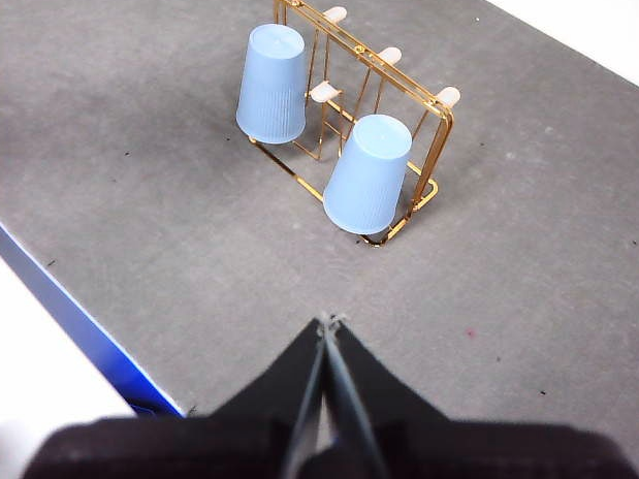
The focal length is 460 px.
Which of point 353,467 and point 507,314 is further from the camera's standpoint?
point 507,314

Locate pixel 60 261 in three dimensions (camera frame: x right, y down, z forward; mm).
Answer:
(-270, 23, 494)

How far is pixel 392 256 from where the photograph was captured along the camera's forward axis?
1.743ft

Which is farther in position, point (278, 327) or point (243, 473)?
point (278, 327)

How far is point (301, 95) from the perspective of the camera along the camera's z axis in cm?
49.3

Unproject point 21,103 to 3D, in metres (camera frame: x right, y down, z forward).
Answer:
(-0.370, -0.169, 0.588)

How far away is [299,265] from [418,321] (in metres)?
0.14

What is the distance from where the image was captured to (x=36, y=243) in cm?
50.1

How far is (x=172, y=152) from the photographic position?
0.57 meters

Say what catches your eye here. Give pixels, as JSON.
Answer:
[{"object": "gold wire cup rack", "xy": [430, 148]}]

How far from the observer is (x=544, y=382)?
18.67 inches

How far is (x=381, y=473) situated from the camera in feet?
0.23

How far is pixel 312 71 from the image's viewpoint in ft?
2.18

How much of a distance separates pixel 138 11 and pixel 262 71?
1.178ft

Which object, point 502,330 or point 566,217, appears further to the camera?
point 566,217

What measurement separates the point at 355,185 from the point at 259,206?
5.82 inches

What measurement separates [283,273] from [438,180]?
9.26 inches

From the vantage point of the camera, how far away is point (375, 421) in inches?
3.05
